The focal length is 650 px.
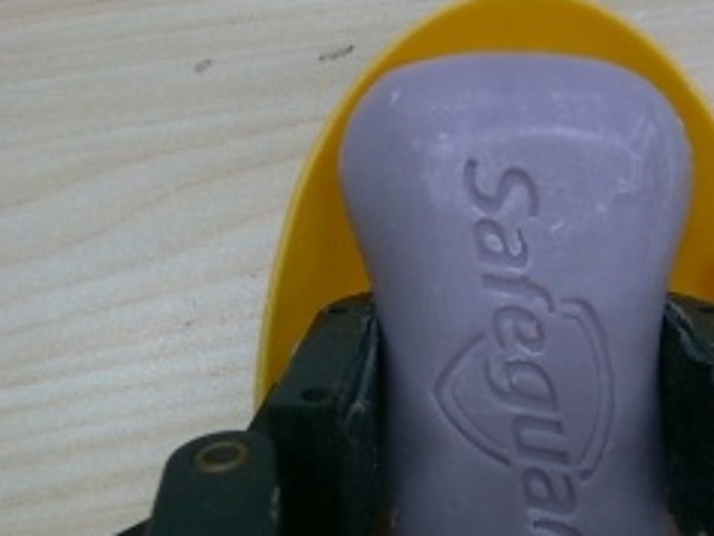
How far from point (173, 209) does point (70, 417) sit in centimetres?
5.0

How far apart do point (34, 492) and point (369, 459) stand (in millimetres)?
96

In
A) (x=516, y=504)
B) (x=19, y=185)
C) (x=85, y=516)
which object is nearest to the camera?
(x=516, y=504)

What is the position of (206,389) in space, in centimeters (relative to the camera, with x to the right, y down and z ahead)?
(-3.2, 2.7, 14.8)

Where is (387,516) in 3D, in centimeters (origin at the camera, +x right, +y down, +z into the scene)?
(0.4, 3.3, 8.5)

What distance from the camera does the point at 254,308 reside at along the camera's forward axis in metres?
0.151

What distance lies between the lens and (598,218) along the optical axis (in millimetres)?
78

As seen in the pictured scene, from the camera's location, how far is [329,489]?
0.072 m

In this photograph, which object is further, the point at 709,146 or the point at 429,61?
the point at 709,146

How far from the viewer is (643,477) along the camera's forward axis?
7.8 centimetres

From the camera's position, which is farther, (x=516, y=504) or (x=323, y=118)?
(x=323, y=118)

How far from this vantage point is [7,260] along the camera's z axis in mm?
160

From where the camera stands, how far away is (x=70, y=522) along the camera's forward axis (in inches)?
5.65

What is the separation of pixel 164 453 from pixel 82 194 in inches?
2.47

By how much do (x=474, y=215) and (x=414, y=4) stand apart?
107mm

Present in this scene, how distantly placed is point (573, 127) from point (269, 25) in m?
0.112

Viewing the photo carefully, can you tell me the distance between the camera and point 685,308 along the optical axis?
87mm

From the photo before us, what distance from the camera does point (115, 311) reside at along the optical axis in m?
0.154

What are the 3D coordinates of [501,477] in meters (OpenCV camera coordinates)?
(0.018, 0.026, 0.078)

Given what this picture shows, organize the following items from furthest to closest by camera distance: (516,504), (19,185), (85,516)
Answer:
1. (19,185)
2. (85,516)
3. (516,504)

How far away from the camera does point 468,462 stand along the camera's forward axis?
79 mm

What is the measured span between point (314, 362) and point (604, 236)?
0.128ft

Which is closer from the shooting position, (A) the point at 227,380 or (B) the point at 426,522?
(B) the point at 426,522
